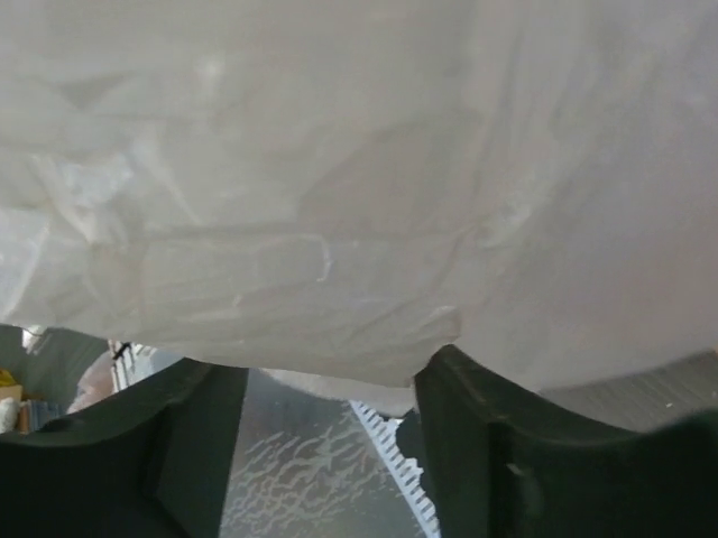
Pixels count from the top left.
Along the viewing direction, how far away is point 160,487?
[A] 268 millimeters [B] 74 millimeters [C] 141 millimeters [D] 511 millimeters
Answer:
[B]
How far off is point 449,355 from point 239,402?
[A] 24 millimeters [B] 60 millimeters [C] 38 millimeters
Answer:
[B]
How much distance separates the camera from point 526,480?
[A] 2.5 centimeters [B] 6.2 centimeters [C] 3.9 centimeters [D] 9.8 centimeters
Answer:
[B]
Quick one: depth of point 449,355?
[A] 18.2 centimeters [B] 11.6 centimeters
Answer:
[B]
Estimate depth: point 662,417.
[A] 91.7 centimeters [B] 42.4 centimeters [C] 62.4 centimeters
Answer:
[B]
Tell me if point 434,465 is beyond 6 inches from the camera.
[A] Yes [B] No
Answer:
[B]
